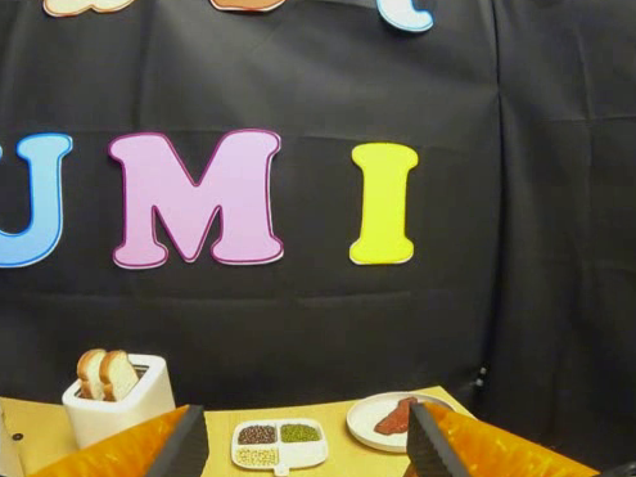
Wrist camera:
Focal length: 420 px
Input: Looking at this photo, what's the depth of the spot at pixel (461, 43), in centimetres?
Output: About 105.4 cm
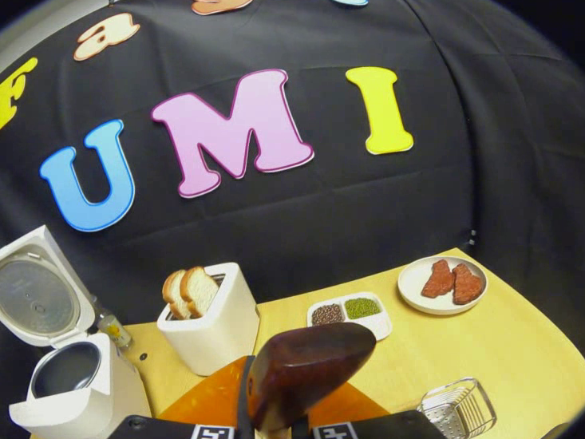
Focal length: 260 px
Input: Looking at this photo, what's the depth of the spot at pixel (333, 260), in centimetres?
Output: About 71.6 cm
